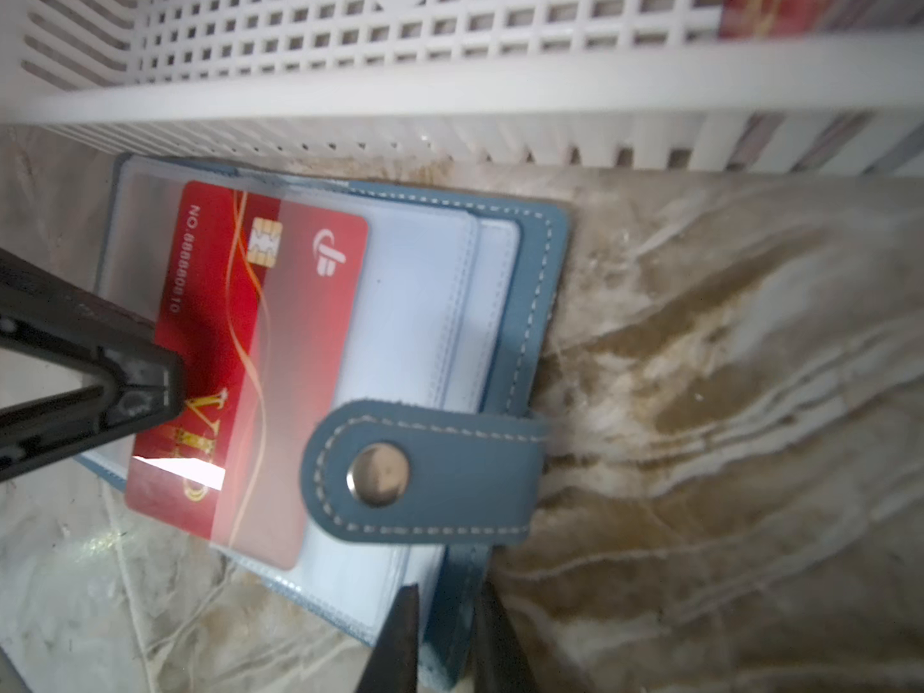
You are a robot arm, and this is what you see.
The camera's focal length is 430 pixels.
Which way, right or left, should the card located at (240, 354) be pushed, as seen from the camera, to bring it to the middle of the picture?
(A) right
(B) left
(A)
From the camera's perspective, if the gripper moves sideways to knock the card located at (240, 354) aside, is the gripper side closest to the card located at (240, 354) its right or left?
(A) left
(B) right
(A)
